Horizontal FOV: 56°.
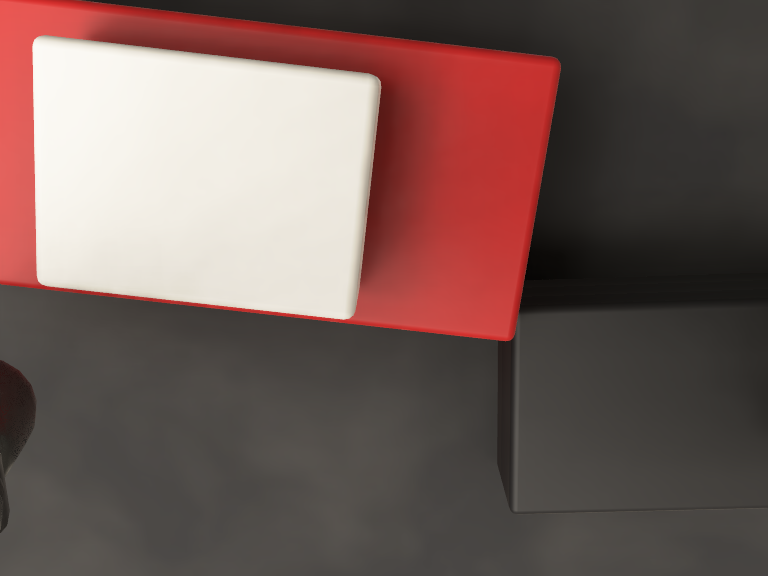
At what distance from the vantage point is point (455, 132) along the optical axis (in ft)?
0.474

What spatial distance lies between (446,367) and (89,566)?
0.123m

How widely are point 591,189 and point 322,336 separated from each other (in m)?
0.080

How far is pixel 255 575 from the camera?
0.704ft

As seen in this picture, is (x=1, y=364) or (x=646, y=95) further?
(x=646, y=95)

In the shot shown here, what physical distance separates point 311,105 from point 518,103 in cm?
4.4

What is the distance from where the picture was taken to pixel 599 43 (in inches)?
6.80

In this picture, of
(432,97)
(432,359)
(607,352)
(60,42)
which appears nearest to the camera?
(60,42)

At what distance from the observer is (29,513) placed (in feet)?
0.689

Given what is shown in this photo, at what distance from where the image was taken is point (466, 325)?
156 millimetres

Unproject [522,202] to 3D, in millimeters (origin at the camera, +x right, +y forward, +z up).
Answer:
(29, 148, 18)

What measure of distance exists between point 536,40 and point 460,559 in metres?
0.146

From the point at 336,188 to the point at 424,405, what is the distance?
0.089 metres

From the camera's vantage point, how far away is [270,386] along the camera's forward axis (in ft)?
0.650

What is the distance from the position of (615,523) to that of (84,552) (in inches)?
6.15

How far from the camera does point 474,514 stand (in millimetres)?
208

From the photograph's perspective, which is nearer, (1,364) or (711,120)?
(1,364)

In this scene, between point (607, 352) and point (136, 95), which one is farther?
point (607, 352)

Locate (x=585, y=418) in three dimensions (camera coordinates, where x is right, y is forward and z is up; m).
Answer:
(0.048, 0.172, -0.031)

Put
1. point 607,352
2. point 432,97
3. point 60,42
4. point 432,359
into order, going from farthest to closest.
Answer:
point 432,359, point 607,352, point 432,97, point 60,42

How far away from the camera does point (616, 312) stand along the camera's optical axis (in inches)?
6.49

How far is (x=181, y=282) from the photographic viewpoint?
133 millimetres

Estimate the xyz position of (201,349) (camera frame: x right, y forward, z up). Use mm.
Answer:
(-50, 195, -17)
